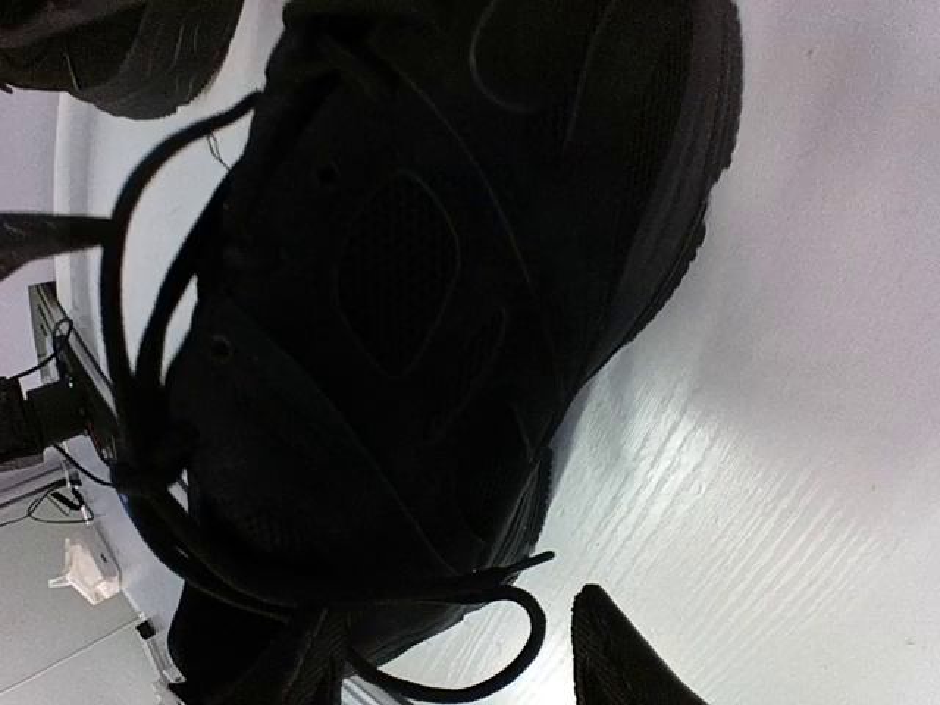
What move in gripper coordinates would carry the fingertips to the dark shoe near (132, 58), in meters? 0.149m left / 0.132m up / 0.149m forward
